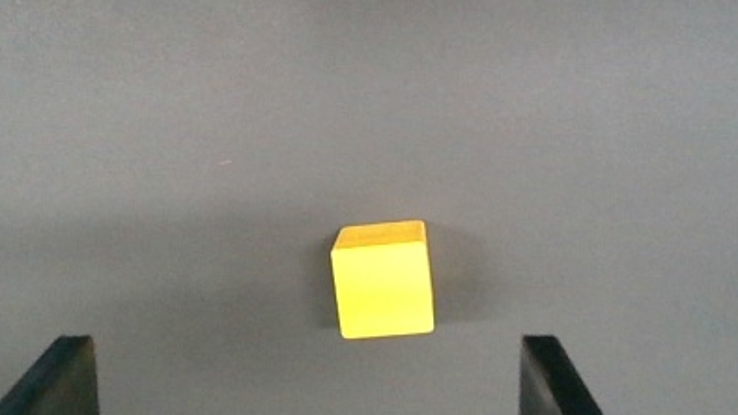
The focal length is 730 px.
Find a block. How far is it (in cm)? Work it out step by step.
Position in the image: (383, 281)
Endpoints: (377, 223), (387, 336)
Size in the image = √((387 - 377)² + (336 - 223)²) = 113 px
Physical size ≈ 6.4 cm
Depth = focal length · physical size / size in the image = 730 · 6.4 / 113 = 41.3 cm
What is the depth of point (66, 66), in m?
0.446
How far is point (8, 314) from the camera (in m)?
0.464
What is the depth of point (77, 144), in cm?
44.9
